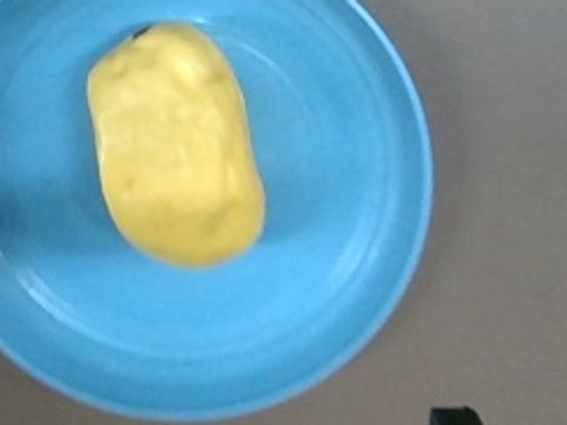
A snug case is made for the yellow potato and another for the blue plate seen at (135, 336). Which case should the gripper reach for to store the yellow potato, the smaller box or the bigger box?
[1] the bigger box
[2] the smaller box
[2]
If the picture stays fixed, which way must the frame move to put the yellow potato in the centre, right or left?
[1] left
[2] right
[1]
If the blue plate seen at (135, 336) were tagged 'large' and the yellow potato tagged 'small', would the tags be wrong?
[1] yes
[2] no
[2]
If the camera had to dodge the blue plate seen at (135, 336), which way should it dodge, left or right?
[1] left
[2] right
[2]
